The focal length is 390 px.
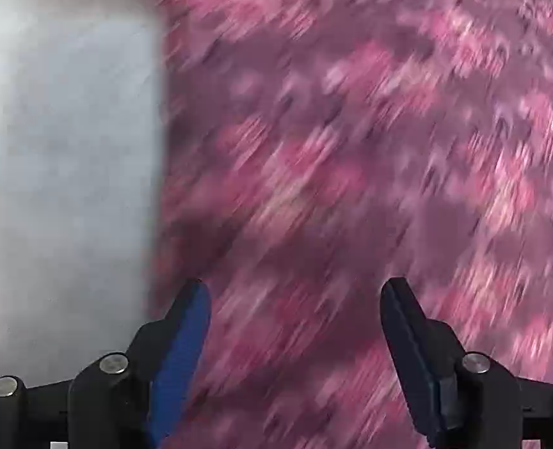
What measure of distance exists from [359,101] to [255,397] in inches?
6.06

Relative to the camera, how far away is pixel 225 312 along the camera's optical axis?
171 millimetres

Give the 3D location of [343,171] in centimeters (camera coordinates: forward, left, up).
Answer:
(18.6, -3.2, 2.5)

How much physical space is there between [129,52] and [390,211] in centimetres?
14.9

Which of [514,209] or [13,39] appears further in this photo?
[514,209]

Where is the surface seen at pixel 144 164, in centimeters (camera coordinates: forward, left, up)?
(16.7, 5.9, 2.6)

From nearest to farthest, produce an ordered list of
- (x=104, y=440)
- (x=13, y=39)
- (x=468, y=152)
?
(x=104, y=440) → (x=13, y=39) → (x=468, y=152)

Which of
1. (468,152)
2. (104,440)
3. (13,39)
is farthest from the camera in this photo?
(468,152)

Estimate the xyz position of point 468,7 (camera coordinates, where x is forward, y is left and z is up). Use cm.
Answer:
(22.6, -13.6, 15.2)

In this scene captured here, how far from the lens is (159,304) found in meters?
0.171

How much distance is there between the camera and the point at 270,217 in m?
0.175

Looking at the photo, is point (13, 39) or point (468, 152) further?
point (468, 152)

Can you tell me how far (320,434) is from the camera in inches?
6.71

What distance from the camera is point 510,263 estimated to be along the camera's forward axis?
209 mm

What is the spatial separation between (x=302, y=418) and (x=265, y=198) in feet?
0.342

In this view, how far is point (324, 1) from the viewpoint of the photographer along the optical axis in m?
0.195

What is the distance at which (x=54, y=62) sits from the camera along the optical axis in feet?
0.514

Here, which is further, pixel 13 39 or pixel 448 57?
pixel 448 57

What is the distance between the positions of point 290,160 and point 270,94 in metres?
0.033

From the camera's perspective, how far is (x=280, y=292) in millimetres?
175

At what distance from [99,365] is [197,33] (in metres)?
0.152

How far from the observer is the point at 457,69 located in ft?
0.699

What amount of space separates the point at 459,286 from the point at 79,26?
0.239 meters
